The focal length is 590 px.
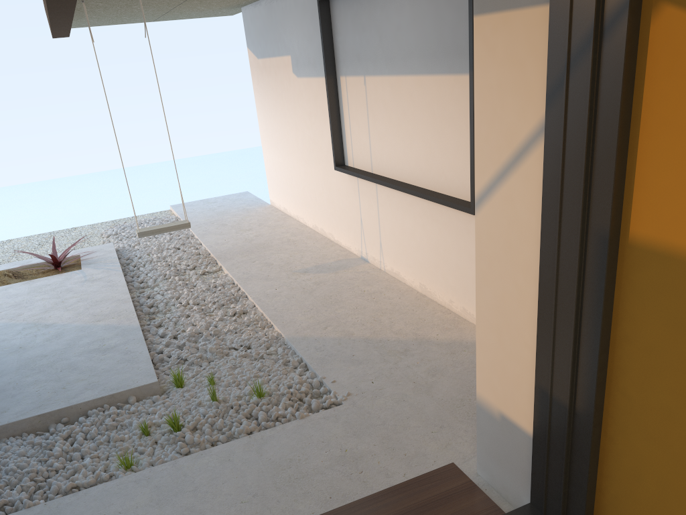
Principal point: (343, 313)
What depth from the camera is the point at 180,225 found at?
5.27 metres

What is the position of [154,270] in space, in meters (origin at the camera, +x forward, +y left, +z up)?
(5.43, 1.73, 0.39)

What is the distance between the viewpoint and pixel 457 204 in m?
3.39

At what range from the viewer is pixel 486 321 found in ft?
6.95

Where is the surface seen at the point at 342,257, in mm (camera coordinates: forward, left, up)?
(5180, 3, 487)

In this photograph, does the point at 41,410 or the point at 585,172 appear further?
the point at 41,410

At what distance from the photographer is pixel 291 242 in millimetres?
5761

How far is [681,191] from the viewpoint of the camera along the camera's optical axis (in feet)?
4.24

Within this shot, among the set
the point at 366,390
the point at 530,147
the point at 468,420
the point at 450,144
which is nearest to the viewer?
the point at 530,147

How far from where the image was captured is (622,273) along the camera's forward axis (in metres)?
1.50

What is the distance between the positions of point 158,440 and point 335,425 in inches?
35.2

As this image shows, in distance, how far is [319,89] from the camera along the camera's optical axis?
5.06 m

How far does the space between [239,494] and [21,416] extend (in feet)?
4.72

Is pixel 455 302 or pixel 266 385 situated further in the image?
pixel 455 302

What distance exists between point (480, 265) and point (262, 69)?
509 centimetres

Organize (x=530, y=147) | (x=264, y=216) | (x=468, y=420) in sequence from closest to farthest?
(x=530, y=147) < (x=468, y=420) < (x=264, y=216)

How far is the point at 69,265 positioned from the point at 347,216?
274cm

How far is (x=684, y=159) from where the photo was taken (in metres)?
1.27

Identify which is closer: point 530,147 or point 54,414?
point 530,147

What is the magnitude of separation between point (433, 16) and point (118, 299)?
3028mm

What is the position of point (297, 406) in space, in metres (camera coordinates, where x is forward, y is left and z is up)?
(3.04, 0.24, -0.48)

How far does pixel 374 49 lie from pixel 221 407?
2582 mm

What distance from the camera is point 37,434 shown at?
3152 millimetres
